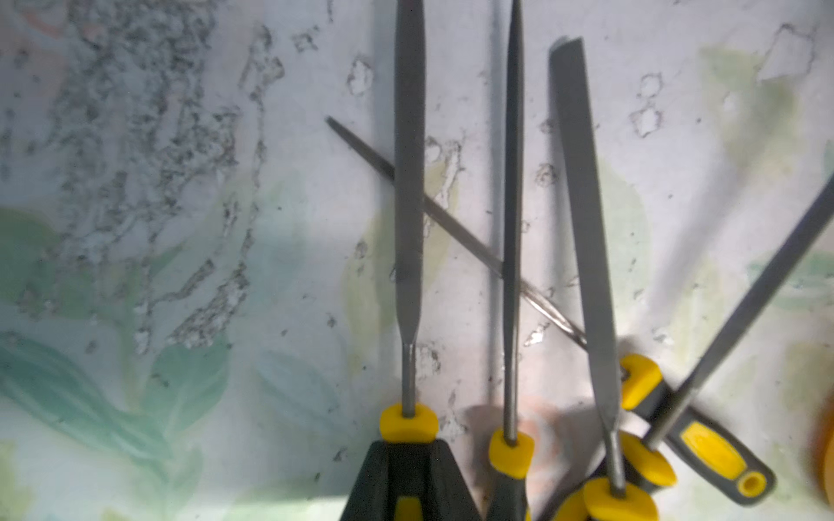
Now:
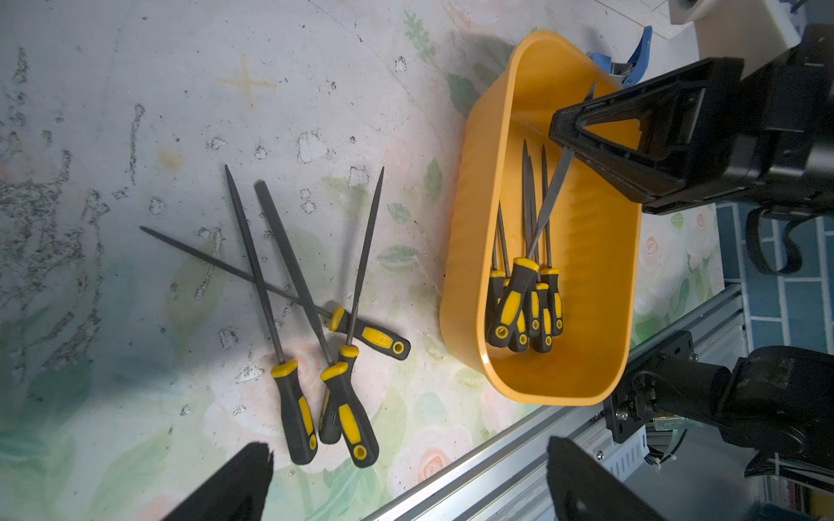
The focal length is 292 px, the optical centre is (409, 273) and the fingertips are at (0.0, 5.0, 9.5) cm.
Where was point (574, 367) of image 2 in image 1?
out of view
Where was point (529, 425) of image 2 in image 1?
out of view
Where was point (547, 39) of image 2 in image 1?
out of view
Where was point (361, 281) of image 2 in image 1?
[738, 334]
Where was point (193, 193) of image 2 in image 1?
[431, 55]
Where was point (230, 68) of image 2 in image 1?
out of view
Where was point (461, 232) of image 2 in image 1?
out of view
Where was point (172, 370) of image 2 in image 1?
[334, 391]
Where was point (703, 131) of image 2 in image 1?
out of view
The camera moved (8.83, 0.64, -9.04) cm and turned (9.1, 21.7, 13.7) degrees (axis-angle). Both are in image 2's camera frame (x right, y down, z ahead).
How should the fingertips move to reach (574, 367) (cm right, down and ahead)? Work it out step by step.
Same point in image 1: out of view, so can't triangulate
Depth ≈ 25.5 cm
Right of the camera ≈ 14.4 cm
Down from the camera ≈ 7.7 cm
Offset = (right, down, depth) - fingertips = (14.4, 7.7, 25.5) - (0.0, 5.0, 9.5) = (14.4, 2.7, 16.0) cm
Is that point where the fingertips would close? no
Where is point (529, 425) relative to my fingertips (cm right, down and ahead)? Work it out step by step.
Same point in image 1: out of view, so can't triangulate
Depth ≈ 28.2 cm
Right of the camera ≈ 11.6 cm
Down from the camera ≈ 13.7 cm
Offset = (right, down, depth) - fingertips = (11.6, 13.7, 28.2) - (0.0, 5.0, 9.5) = (11.6, 8.7, 18.7) cm
Is that point where the fingertips would close? no
